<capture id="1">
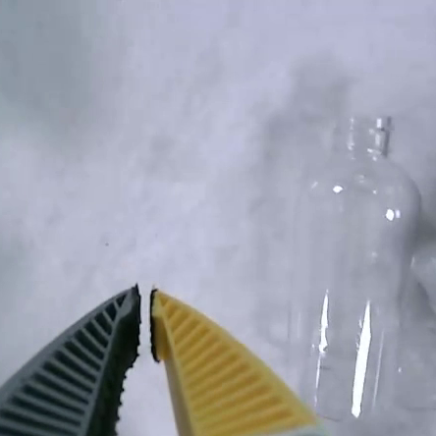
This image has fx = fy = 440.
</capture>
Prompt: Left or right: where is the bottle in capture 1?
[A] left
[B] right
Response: B

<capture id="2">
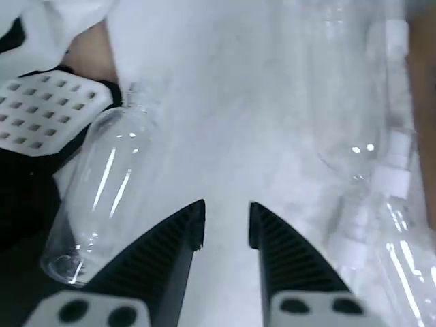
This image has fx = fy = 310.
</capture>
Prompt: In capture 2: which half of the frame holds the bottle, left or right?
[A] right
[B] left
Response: B

